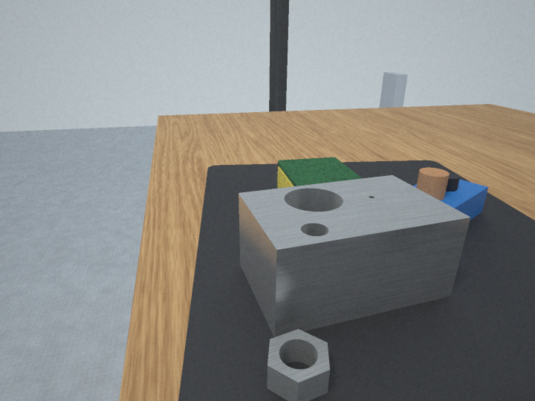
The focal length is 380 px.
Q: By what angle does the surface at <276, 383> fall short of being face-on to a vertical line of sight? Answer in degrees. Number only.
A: 90
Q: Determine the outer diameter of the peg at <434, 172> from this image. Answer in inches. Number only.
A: 1.1
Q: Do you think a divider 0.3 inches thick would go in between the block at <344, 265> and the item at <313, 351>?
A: Yes
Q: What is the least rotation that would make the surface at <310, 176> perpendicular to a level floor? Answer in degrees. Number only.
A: 90
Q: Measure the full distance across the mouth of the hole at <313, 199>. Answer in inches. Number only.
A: 1.7
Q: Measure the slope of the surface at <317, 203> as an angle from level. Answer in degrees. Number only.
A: 90
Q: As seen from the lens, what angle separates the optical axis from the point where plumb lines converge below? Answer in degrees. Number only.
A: 66
